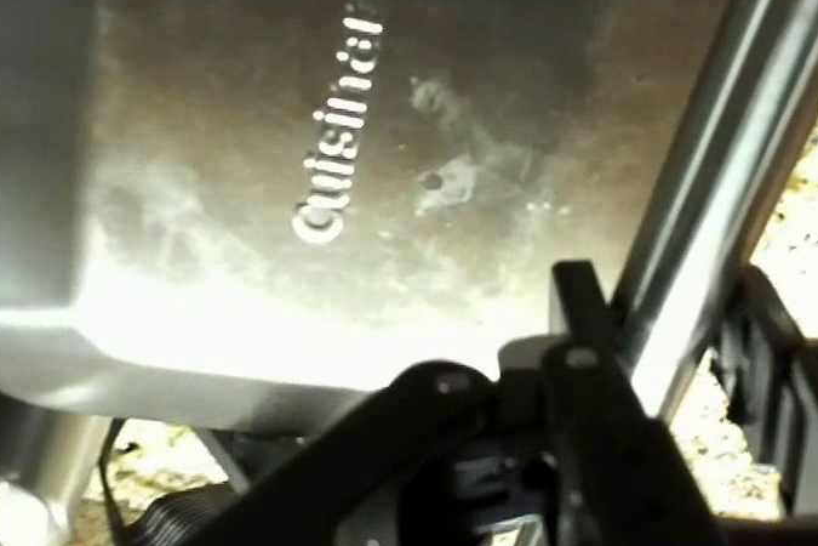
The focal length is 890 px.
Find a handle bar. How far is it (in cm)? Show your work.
Location: (768, 81)
Edge pixels: (705, 64), (817, 118)
Apparent size = sqrt((817 - 705)^2 + (118 - 64)^2) = 124 px
Real size ≈ 1.9 cm
Distance from the camera = focal length * real size / apparent size = 890 * 1.9 / 124 = 13.6 cm
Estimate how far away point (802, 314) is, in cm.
59.0
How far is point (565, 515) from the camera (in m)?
0.10
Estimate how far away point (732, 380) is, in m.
0.16
